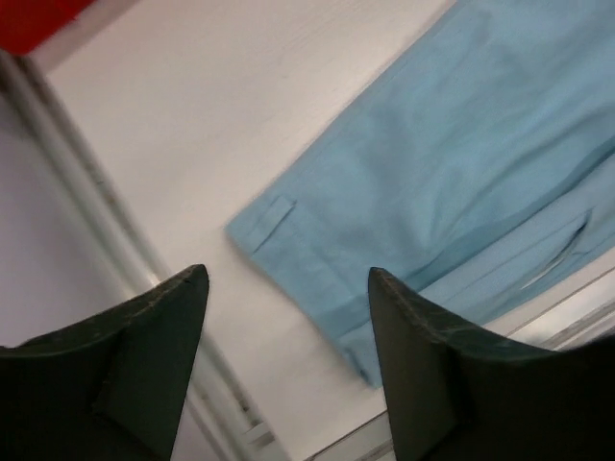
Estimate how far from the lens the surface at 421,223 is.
0.256 meters
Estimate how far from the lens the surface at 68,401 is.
0.063 meters
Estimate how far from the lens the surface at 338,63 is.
0.289 meters
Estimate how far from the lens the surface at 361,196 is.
0.260 meters
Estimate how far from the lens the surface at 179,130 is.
0.294 meters
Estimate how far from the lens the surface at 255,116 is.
0.291 meters
